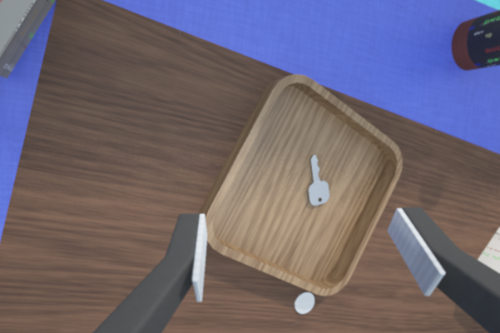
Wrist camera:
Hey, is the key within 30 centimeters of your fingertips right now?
Yes
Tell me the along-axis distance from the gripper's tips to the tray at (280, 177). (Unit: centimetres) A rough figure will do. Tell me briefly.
About 12 centimeters along the axis.
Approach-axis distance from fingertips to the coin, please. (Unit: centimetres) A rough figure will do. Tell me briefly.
Roughly 7 centimeters ahead of the tips.
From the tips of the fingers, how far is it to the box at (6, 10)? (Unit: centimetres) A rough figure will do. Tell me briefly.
19 centimeters in a straight line.
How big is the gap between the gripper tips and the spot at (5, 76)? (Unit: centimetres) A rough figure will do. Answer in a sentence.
It's 19 centimeters.
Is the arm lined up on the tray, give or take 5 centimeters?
No
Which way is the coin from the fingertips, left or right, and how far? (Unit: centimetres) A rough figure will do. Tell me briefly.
Should be 4 centimeters right.
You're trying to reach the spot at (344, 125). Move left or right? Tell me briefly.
Hmm, right.
